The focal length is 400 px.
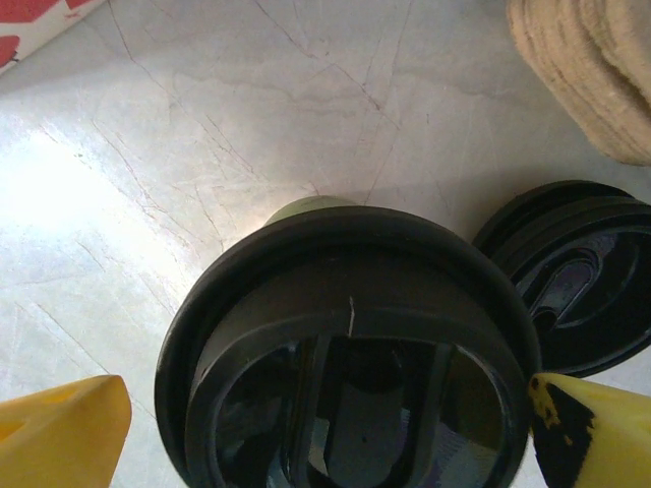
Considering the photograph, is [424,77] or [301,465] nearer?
[301,465]

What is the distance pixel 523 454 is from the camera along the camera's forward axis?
0.301 ft

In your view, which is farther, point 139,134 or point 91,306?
point 91,306

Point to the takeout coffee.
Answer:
(346,336)

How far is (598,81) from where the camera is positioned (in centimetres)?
11.7

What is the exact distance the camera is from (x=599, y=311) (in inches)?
7.55

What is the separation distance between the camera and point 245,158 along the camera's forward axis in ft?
0.59

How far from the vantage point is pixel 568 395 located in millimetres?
77

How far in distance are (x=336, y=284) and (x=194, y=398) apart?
3.7 centimetres

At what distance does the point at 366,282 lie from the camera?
3.13 inches

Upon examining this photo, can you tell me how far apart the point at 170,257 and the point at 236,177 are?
0.05m

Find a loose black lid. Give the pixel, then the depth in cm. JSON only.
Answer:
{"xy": [580, 275], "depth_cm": 17.8}

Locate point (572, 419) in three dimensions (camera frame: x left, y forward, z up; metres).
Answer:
(-0.048, 0.076, -0.034)

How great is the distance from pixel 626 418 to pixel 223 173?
0.16 m

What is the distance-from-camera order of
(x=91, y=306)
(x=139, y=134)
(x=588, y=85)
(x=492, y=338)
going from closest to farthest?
1. (x=492, y=338)
2. (x=588, y=85)
3. (x=139, y=134)
4. (x=91, y=306)

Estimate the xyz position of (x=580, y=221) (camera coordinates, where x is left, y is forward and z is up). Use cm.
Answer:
(-9.5, 14.5, 0.9)

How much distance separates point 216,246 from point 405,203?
0.09 metres

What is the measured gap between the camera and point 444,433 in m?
0.09

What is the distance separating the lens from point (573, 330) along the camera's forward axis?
0.19m
